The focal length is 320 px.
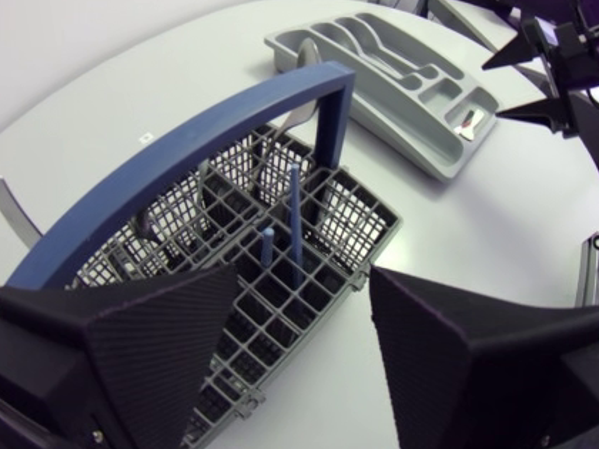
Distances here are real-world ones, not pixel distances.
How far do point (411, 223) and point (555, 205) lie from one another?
11.46 inches

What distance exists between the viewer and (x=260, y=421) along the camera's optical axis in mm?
244

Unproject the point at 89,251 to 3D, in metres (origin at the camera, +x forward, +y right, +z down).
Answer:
(0.090, -0.069, 0.011)

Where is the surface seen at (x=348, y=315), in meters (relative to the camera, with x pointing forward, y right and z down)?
(0.304, 0.047, 0.089)

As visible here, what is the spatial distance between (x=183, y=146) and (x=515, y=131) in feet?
2.02

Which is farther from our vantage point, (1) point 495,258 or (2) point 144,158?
(1) point 495,258

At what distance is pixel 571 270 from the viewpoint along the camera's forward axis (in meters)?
0.35

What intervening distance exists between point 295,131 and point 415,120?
0.589 feet

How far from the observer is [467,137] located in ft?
1.48

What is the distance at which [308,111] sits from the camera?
0.20 meters

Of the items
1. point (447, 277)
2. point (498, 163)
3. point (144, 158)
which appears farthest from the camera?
point (498, 163)

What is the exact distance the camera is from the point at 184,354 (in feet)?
0.25

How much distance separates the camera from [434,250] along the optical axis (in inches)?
13.77

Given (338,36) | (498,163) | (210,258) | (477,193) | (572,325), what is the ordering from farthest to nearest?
(338,36) → (498,163) → (477,193) → (210,258) → (572,325)

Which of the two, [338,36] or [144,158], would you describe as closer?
[144,158]

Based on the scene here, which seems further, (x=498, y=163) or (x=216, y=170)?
(x=498, y=163)

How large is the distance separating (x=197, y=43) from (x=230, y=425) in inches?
23.95

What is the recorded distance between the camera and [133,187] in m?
0.10

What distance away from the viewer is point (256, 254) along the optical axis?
205 mm

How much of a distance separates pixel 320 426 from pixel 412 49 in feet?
2.10

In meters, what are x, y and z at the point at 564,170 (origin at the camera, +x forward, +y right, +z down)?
(0.463, 0.507, -0.089)

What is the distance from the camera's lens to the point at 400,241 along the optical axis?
0.35 metres

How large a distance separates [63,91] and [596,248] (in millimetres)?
909
